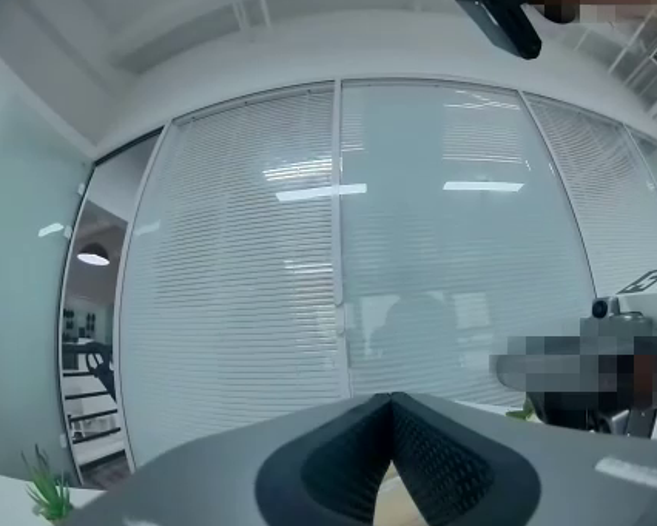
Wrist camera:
- Compute the depth of pixel [412, 175] in camera coordinates. (Unit: centimeters)
- 87.6 cm
- In this picture, how far from the camera is pixel [318, 158]? (Unit: centimeters)
- 99.9 cm
- Could you work out the distance between pixel [387, 142] and pixel [517, 326]? (Unit: centimeters)
- 92.5 cm
